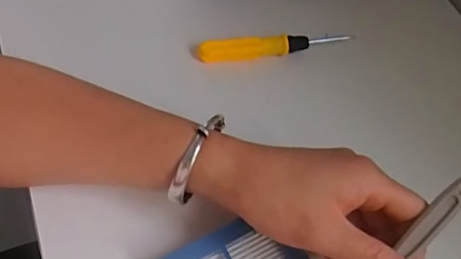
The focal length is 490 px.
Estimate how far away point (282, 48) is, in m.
0.393
